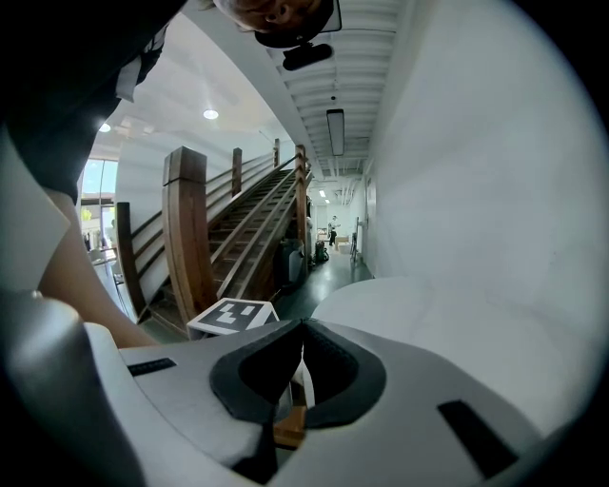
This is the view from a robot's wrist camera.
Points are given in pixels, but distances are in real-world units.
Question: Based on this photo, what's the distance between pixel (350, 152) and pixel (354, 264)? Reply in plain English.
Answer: Measured point to point, pixel (350, 152) and pixel (354, 264) are 2734 millimeters apart.

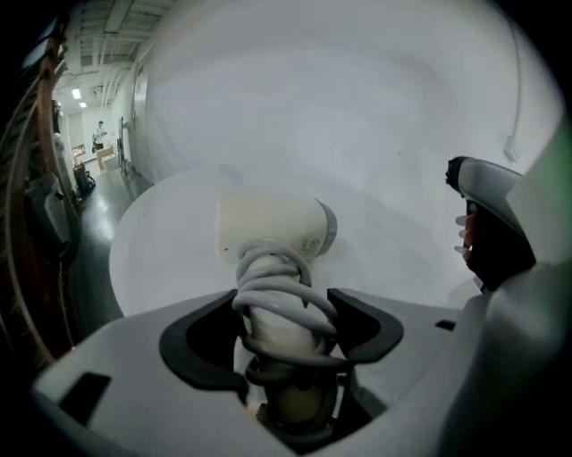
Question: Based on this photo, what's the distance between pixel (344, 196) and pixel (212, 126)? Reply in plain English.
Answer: Measured point to point, pixel (344, 196) and pixel (212, 126) are 905 millimeters apart.

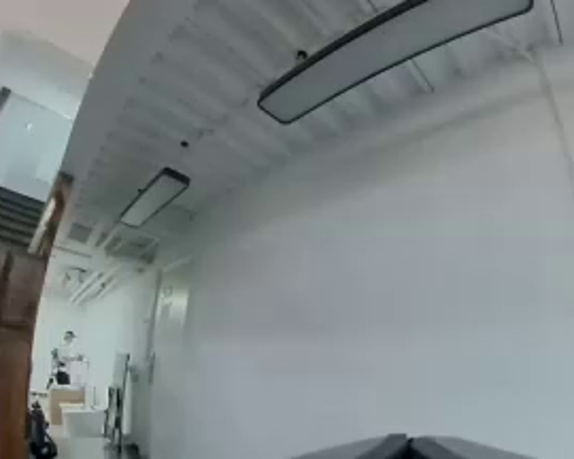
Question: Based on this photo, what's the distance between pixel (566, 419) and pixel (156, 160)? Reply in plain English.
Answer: Measured point to point, pixel (566, 419) and pixel (156, 160) are 3209 millimeters apart.

